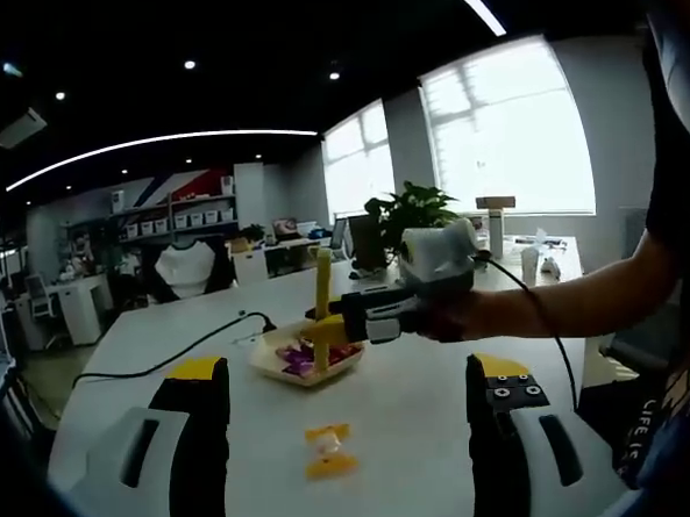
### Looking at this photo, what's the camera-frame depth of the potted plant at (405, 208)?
90 centimeters

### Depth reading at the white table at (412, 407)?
27 centimeters

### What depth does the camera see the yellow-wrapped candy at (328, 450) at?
21 centimeters

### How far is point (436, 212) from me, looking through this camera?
88 centimeters

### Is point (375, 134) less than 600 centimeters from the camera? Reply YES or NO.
YES

